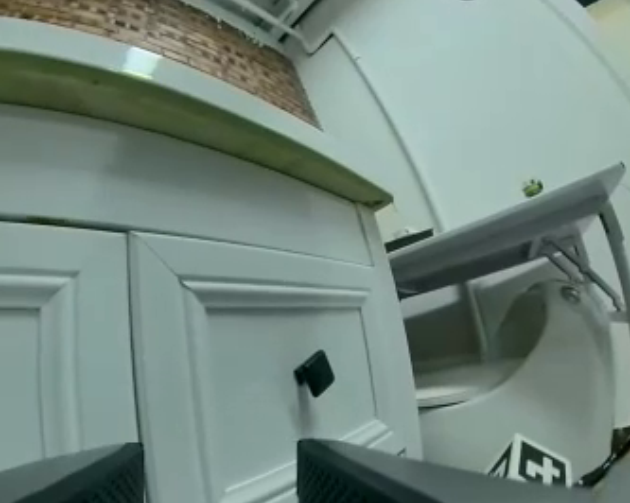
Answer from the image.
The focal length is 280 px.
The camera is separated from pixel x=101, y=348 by 112 millimetres.
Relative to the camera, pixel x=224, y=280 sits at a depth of 186 millimetres.
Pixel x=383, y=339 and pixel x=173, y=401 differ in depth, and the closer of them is pixel x=173, y=401.
